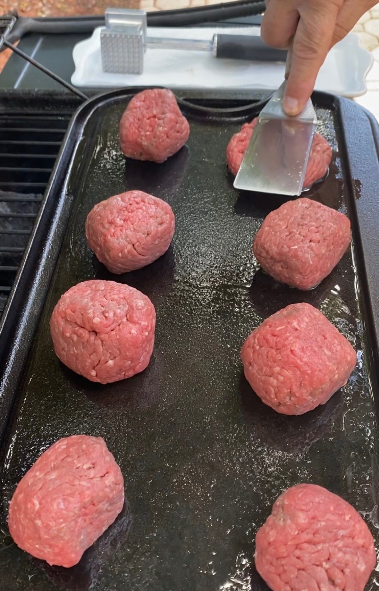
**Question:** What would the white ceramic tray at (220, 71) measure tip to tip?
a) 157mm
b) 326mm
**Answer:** b

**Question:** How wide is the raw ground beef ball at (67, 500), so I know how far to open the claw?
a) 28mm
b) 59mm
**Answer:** b

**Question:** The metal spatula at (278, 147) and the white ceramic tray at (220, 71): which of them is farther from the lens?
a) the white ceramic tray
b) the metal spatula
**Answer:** a

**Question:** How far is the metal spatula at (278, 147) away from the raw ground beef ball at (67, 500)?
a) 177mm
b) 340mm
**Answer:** b

